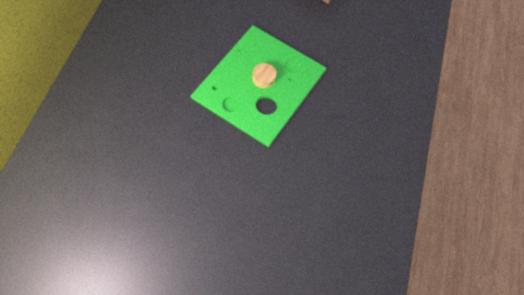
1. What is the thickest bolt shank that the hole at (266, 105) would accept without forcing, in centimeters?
4.3
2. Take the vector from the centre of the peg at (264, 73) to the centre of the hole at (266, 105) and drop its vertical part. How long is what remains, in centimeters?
6.1
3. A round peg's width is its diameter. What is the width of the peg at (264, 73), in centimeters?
4.6
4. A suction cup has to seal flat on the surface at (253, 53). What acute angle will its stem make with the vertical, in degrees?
0
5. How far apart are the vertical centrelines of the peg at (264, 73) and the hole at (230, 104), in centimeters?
8.8
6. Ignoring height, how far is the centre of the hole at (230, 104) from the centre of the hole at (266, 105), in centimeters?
6.9
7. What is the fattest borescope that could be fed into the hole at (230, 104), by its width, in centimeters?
3.4
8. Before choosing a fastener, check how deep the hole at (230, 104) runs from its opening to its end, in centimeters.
0.8
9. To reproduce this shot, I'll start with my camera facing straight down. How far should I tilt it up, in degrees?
25
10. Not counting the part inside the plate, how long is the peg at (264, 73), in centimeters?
1.8
